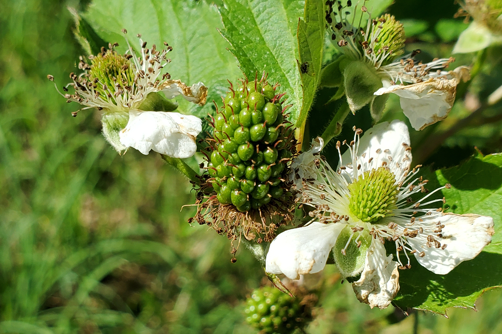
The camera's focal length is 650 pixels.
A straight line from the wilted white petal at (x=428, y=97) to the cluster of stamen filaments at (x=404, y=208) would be 0.02 m long.
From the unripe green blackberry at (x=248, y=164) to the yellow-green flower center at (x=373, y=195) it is 0.02 m.
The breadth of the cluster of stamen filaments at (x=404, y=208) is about 0.02 m.
